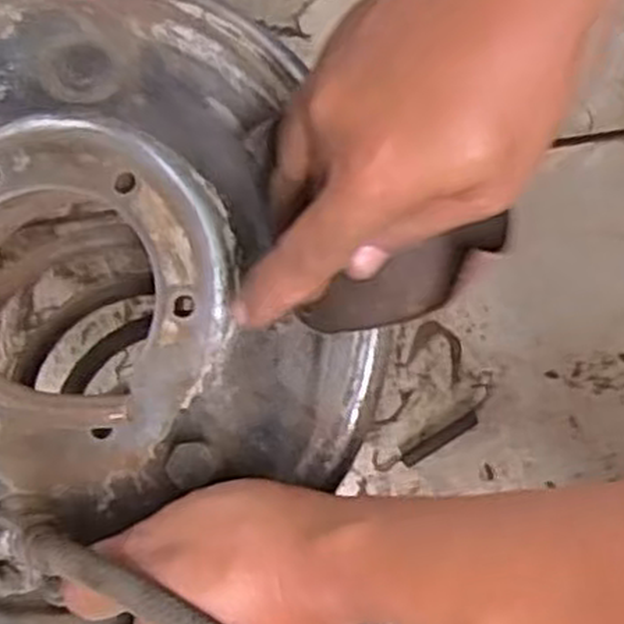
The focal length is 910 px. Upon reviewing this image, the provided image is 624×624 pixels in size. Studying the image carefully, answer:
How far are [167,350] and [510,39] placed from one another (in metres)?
0.179

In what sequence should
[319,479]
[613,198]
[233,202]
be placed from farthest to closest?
[613,198] > [233,202] > [319,479]

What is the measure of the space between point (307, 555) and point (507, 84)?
15.9cm

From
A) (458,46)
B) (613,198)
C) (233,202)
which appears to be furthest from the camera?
(613,198)

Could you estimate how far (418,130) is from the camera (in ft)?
0.900

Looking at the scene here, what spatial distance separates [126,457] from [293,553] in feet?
0.313

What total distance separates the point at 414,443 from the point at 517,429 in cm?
7.3

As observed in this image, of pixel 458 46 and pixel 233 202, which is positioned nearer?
pixel 458 46

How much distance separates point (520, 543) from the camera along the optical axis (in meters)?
0.252

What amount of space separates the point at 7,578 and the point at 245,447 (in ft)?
0.330

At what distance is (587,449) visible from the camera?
0.614 metres

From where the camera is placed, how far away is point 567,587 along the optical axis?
0.754 ft

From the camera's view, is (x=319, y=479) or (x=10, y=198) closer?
(x=319, y=479)

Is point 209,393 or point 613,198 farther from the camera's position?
point 613,198

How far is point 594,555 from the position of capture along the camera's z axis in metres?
0.231

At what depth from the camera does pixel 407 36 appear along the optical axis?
27.2 cm

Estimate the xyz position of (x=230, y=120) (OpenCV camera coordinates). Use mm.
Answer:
(-32, -79, 390)

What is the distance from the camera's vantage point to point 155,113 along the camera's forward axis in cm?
39.0

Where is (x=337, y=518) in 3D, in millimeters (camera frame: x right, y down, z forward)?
(9, 67, 295)

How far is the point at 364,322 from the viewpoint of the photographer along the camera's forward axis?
340 mm

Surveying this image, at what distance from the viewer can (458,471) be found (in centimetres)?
62.0

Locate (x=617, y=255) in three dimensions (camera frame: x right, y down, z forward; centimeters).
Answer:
(22.5, -4.1, 65.4)

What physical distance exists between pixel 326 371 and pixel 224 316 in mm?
48
